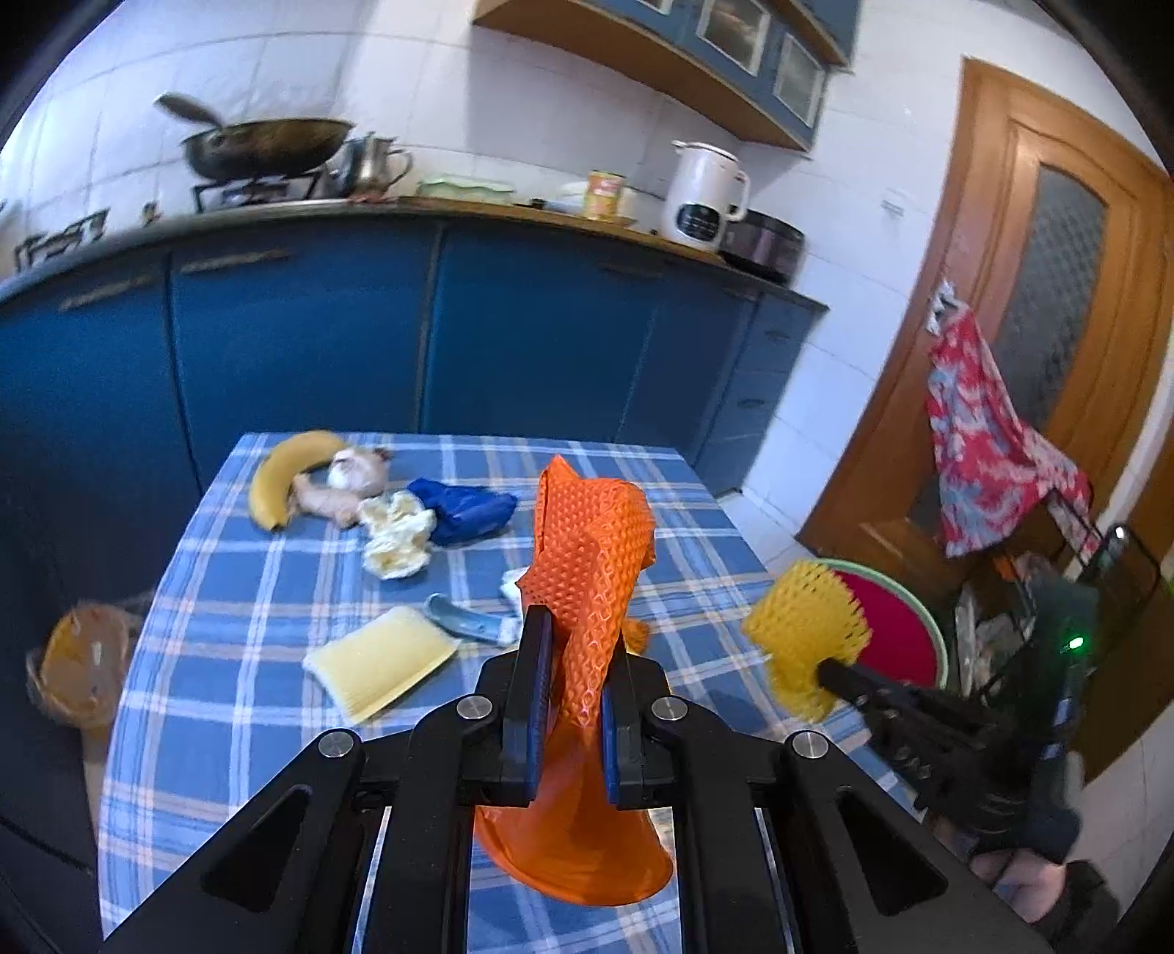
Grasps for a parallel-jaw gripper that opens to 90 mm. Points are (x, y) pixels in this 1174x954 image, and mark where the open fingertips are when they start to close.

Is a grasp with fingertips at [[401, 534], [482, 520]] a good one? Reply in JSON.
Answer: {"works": false, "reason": "finger_hits_object"}

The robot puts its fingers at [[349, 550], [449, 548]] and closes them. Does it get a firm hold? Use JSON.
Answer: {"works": true}

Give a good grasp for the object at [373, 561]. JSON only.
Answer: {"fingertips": [[352, 552], [446, 547]]}

